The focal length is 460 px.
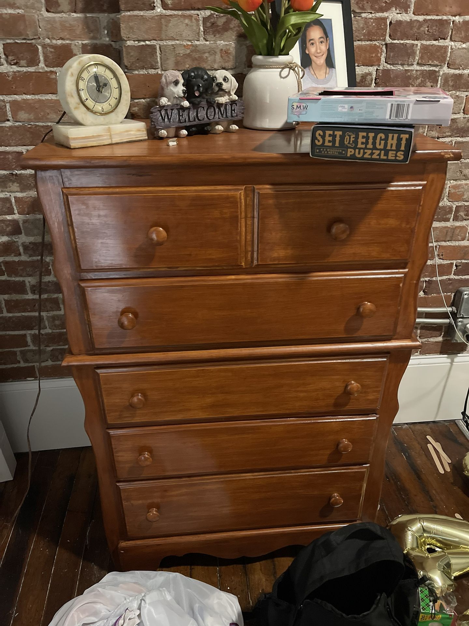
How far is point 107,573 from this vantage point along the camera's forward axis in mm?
1444

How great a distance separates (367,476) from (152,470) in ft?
2.17

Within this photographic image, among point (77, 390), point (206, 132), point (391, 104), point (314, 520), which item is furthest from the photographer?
point (77, 390)

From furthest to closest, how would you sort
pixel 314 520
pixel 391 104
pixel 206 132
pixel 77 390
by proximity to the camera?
1. pixel 77 390
2. pixel 314 520
3. pixel 206 132
4. pixel 391 104

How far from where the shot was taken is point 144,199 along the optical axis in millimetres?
1018

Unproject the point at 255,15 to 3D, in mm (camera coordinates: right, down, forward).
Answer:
(54, -773, 1210)

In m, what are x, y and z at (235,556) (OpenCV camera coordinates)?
(0.00, 0.79, 1.51)

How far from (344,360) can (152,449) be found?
1.93 feet

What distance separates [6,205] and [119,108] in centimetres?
68

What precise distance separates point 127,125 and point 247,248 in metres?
0.41

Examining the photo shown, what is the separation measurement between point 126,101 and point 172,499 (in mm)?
1106

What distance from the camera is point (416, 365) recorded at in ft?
6.58

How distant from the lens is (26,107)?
1472 mm

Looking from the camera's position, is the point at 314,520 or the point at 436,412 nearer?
the point at 314,520

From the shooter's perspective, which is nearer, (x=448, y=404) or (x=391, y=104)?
(x=391, y=104)

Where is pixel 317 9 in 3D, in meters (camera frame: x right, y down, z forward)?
(0.21, -0.78, 1.19)

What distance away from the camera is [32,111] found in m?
1.48

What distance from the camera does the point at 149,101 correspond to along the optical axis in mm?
1456

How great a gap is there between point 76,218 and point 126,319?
0.25m

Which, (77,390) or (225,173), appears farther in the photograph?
(77,390)

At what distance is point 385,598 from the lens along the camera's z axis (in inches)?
47.3

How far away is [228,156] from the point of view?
3.23ft

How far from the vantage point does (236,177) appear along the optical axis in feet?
3.36
